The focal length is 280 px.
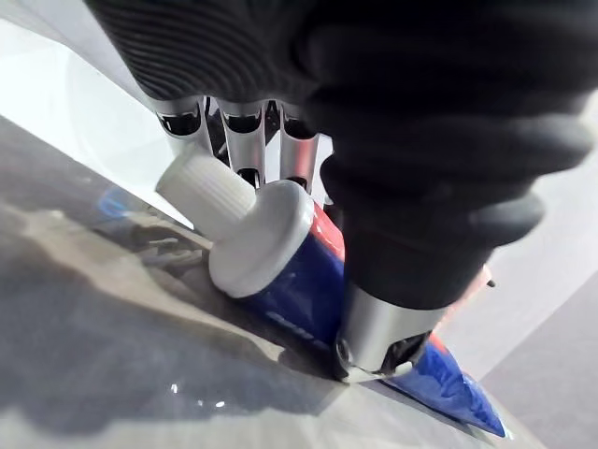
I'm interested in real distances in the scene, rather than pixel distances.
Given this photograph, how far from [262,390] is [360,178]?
0.215ft

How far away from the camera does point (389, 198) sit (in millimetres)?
57

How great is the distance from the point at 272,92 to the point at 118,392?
0.07 meters

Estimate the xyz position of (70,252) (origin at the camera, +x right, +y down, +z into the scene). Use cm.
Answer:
(-7.0, 0.5, 8.3)

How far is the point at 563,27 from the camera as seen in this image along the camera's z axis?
0.120 feet

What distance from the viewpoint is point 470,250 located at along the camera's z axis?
61mm

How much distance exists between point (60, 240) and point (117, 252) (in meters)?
0.02

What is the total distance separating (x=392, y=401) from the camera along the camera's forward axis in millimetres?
119

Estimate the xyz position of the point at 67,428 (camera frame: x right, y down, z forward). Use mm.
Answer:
(-36, 30, 42)

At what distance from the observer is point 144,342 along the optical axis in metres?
0.07

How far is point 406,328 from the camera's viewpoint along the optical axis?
81 mm

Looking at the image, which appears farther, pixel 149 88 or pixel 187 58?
pixel 149 88

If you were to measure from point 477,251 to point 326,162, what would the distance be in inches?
1.56

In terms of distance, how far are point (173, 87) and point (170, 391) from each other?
3.17 inches

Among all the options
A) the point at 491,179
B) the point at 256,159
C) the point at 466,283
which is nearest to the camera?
the point at 491,179

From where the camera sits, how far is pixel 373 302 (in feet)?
0.26

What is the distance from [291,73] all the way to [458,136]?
37 millimetres

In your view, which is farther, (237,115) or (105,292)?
(237,115)

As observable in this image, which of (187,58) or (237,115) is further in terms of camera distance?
(237,115)

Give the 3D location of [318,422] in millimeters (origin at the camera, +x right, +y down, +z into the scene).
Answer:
(4, 55, 82)

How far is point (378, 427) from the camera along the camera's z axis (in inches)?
3.66

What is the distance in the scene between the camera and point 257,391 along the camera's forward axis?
0.08 metres

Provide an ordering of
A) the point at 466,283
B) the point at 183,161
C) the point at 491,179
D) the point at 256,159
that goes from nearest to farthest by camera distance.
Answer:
the point at 491,179 → the point at 466,283 → the point at 183,161 → the point at 256,159
